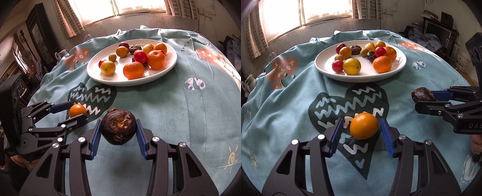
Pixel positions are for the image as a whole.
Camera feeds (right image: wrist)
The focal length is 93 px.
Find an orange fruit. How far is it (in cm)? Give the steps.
Location: (364, 126)
Opposite edges: (349, 126), (378, 126)
Size in pixels = 378 - 349 = 29 px
True size ≈ 3.8 cm
Depth = focal length * true size / size in pixels = 93 * 3.8 / 29 = 12.2 cm
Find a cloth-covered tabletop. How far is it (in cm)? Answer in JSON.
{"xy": [286, 105], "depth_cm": 15.6}
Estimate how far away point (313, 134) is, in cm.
12.4
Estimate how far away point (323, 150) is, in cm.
6.1
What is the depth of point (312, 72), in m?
0.209
